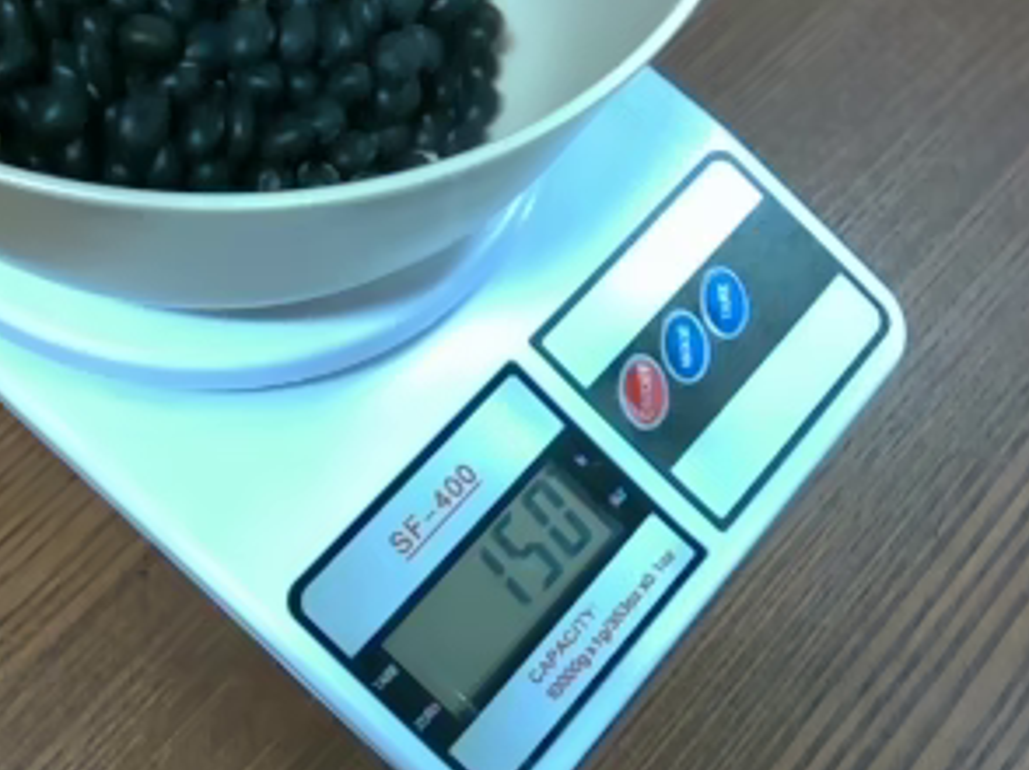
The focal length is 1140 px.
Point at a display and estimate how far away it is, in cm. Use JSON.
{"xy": [547, 540], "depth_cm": 22.4}
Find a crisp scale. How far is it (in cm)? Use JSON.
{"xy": [460, 463], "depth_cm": 22.2}
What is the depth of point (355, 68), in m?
0.21
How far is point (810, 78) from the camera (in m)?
0.29
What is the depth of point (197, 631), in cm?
23.0
